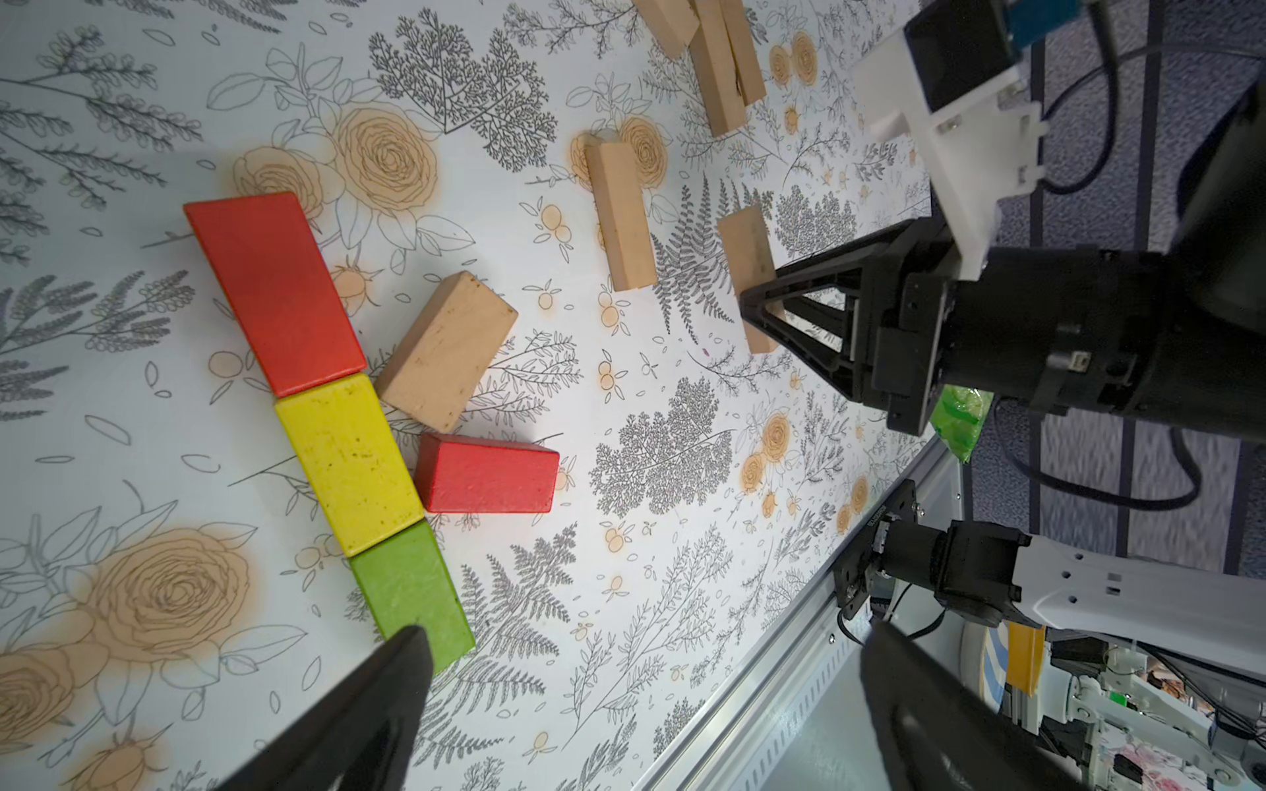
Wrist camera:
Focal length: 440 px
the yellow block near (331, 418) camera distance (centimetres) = 15.8
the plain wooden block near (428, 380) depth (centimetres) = 17.8
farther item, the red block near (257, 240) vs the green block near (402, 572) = green block
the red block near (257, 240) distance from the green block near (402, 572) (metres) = 0.121
